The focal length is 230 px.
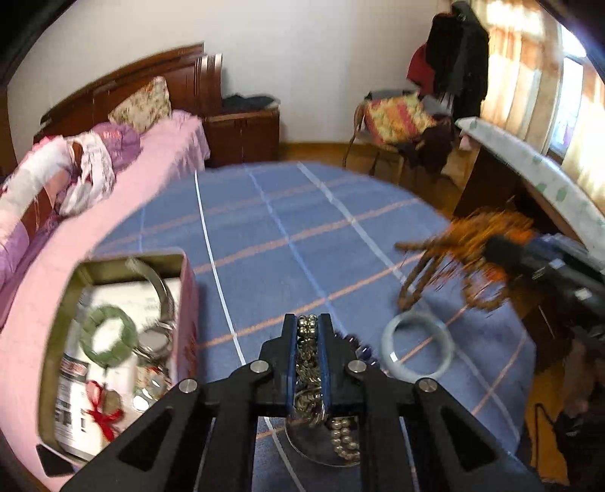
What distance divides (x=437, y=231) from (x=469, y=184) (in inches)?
40.86

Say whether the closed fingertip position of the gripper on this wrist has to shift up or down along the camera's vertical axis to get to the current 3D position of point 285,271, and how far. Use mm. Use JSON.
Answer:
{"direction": "up", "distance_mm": 24}

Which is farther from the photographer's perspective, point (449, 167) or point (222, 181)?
point (449, 167)

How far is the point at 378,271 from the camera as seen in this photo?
0.821ft

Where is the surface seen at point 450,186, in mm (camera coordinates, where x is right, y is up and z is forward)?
(1359, 693, 1781)

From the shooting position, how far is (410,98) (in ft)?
3.66

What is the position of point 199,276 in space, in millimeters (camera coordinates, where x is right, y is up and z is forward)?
(-112, -16, 231)

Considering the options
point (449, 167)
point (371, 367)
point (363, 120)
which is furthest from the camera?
point (449, 167)

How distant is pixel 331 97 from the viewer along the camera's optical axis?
64.48 inches

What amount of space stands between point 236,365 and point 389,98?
1665 millimetres

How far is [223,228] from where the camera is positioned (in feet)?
0.91

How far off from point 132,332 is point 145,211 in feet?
0.67

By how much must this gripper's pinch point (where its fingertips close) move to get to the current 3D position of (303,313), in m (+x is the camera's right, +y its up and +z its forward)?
(-0.001, -0.014, 0.081)

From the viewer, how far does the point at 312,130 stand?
185.1 centimetres

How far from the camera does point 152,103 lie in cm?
101.4

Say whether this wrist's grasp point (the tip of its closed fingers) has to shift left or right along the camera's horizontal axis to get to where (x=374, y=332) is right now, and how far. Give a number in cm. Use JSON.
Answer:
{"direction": "right", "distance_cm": 6.4}

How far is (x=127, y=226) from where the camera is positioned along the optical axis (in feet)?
0.87

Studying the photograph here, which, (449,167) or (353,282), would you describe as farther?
(449,167)

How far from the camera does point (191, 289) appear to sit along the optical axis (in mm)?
189

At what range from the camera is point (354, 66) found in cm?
143.5

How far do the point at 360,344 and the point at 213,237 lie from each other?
8.02 inches

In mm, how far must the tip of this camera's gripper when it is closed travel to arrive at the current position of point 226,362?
93

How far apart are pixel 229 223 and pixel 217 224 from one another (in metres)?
0.02

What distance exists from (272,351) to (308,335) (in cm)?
2.7

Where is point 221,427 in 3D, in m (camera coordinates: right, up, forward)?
(-0.023, -0.046, 0.049)

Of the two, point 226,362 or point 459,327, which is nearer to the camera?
point 226,362

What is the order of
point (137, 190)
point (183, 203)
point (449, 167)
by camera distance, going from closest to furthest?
point (183, 203) → point (137, 190) → point (449, 167)
